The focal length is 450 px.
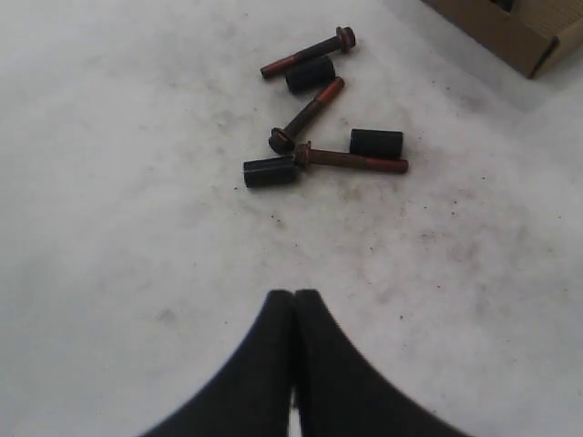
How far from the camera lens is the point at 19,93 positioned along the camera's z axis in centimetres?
35.5

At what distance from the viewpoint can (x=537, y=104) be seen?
0.314 meters

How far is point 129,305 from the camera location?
27.7 cm

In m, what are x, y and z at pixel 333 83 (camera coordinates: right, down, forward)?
(0.030, -0.084, 0.324)

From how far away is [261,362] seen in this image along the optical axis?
0.264 ft

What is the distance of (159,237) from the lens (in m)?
0.294

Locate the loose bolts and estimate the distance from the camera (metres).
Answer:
[351, 162], 0.295 metres

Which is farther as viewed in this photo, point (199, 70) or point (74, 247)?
point (199, 70)

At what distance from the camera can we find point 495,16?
310 millimetres

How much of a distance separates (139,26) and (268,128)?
0.503 feet

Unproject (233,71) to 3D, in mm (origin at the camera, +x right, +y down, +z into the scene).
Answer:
(-46, -99, 348)

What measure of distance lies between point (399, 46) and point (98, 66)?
0.782 feet

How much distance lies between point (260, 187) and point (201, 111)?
7.9 cm

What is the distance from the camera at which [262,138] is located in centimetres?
32.0

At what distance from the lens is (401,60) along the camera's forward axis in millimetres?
339

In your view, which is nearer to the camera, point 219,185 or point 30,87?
point 219,185

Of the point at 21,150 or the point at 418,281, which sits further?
the point at 21,150

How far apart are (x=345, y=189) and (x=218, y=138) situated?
0.100 meters
